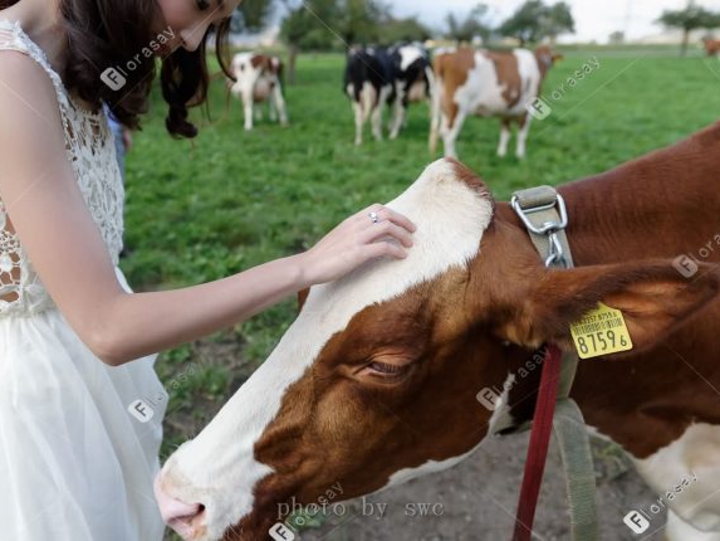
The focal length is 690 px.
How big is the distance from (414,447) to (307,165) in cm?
743

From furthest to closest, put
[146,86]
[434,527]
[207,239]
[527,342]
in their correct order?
[207,239]
[434,527]
[146,86]
[527,342]

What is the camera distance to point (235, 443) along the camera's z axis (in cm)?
155

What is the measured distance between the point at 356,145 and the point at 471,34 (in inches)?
1225

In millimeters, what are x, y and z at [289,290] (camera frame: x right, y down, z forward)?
(-139, 38, 1359)

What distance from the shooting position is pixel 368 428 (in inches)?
63.2

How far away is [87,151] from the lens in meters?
1.65

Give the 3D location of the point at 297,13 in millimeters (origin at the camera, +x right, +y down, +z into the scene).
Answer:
(-2117, -8647, 23211)

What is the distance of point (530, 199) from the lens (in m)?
1.70

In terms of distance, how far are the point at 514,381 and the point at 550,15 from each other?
28.2 metres

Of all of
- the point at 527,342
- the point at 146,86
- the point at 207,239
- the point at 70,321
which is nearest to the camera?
the point at 70,321

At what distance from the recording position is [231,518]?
1.56m

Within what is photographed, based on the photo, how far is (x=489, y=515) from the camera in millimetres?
2923

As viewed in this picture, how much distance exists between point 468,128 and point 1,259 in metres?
11.7

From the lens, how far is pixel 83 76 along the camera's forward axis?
1503 millimetres

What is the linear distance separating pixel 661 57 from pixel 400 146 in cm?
3255

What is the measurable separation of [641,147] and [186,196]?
6.45 m

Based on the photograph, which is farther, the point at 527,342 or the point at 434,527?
the point at 434,527

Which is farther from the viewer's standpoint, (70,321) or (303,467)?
(303,467)

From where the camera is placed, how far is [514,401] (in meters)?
1.73

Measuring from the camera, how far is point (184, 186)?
24.6 ft

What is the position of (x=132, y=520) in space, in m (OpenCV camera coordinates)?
(-0.67, 0.73, 2.02)

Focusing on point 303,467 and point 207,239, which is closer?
point 303,467
